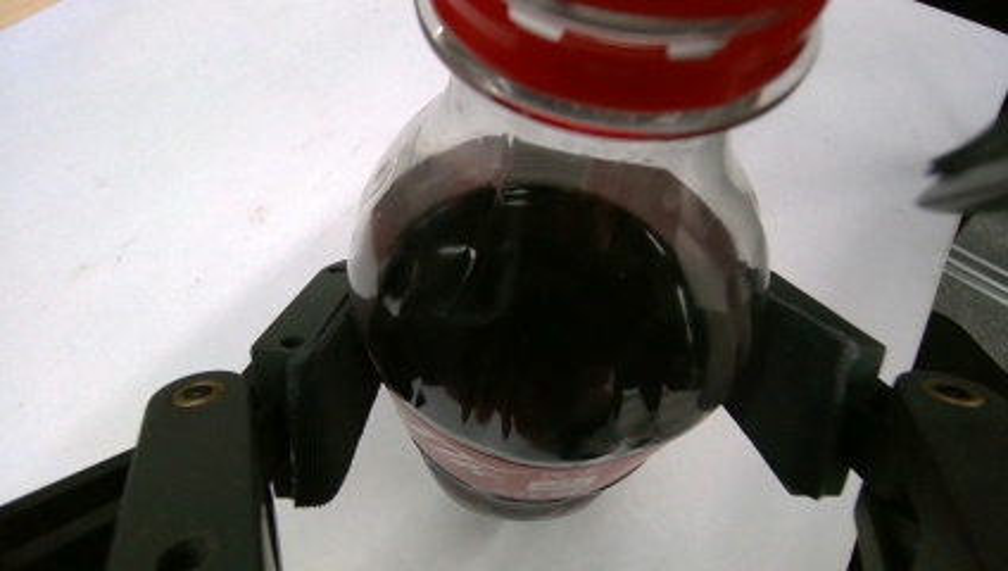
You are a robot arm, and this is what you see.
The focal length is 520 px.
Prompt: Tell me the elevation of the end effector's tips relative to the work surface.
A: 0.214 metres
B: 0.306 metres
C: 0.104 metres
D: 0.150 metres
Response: C: 0.104 metres

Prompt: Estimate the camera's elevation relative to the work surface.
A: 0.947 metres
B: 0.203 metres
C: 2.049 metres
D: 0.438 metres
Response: B: 0.203 metres

